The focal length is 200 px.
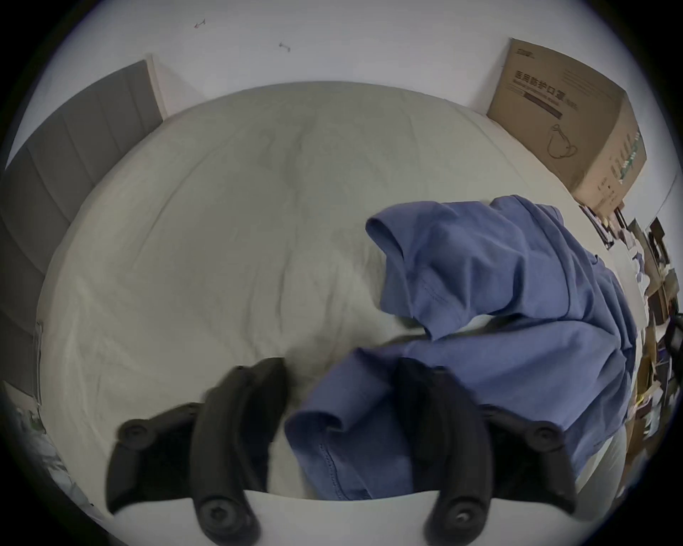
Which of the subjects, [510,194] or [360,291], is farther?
[510,194]

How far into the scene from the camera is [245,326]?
0.348ft

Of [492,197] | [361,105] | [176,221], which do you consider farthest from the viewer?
[361,105]

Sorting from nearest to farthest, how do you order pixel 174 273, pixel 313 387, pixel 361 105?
pixel 313 387, pixel 174 273, pixel 361 105

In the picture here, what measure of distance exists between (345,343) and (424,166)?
0.210m

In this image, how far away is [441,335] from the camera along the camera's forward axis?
12.7 cm

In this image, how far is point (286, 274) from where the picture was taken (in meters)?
0.124

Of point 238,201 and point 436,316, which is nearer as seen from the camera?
point 436,316

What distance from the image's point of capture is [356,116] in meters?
0.276

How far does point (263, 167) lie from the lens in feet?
0.600

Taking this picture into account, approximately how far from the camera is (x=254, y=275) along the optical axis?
12.2cm

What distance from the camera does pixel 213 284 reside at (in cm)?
11.7

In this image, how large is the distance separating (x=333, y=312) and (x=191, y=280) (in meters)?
0.103

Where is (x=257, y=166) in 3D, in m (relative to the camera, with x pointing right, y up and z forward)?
(-0.090, 0.115, 0.184)

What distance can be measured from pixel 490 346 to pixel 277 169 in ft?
0.804

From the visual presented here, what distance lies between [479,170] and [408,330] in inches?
10.25

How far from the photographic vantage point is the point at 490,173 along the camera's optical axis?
22.0 cm

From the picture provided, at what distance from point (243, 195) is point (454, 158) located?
271 millimetres

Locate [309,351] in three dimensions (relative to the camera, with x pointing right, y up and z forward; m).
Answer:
(-0.017, -0.042, 0.102)

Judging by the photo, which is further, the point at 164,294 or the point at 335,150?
the point at 335,150

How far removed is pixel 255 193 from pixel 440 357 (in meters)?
0.199

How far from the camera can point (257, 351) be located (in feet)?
0.328

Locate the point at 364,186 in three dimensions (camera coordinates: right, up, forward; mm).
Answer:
(20, 79, 171)
